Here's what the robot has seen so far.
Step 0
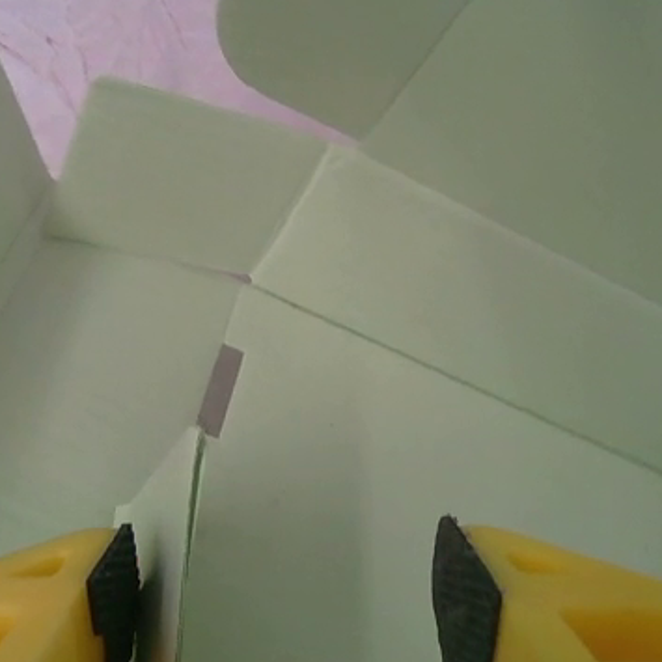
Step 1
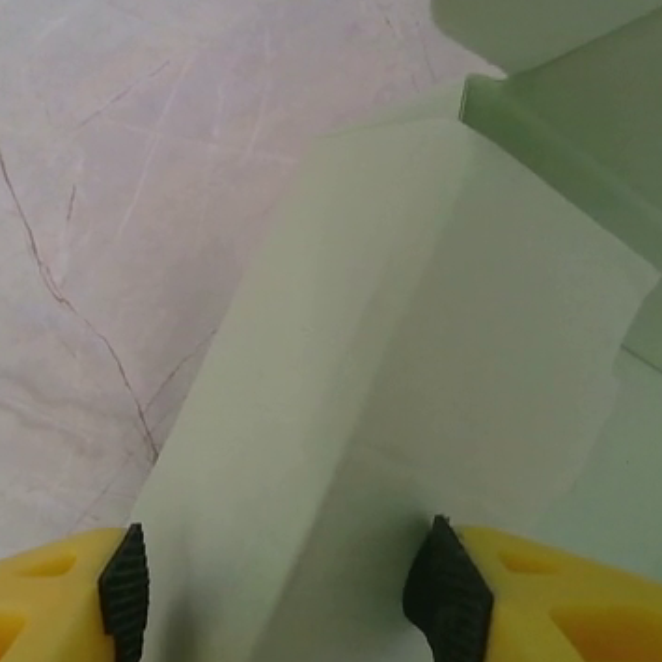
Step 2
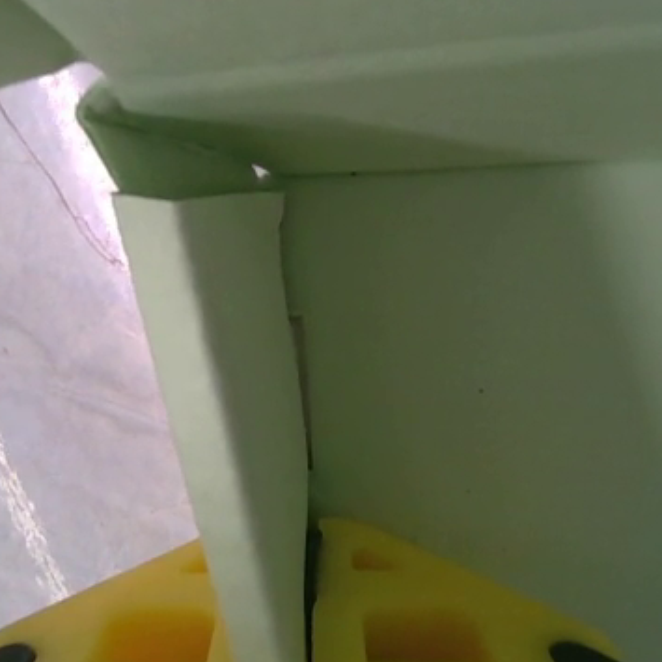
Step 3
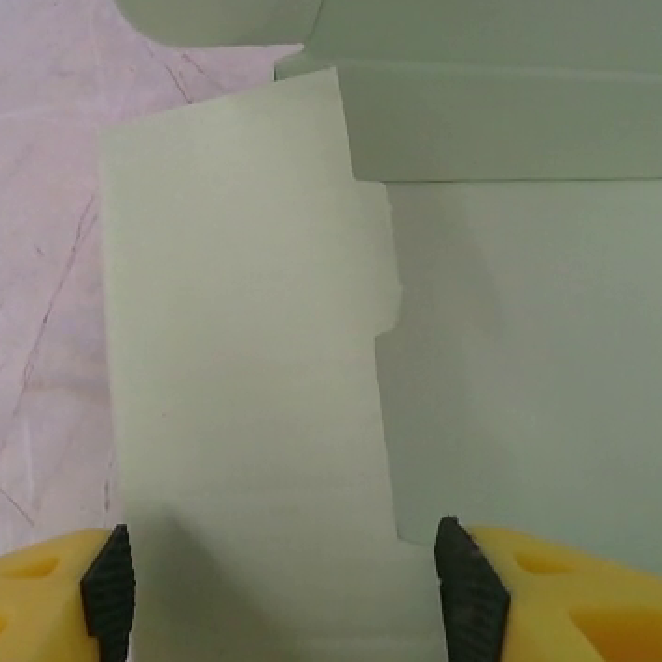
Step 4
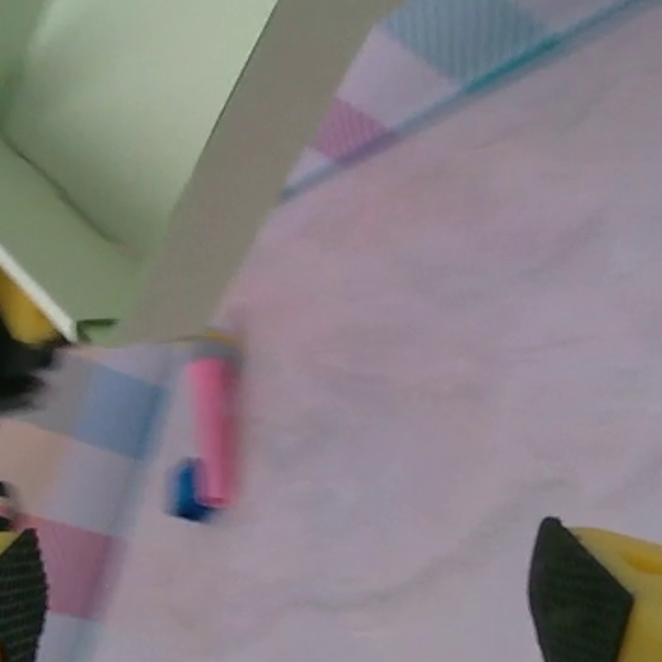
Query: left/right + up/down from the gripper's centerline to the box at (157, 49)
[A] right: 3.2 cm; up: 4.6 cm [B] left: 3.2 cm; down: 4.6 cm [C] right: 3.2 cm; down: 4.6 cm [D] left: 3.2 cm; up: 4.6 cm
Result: D
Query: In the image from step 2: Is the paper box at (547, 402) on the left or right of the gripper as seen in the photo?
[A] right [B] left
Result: A
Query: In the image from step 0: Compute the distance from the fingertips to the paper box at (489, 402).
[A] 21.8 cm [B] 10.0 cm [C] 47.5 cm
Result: B
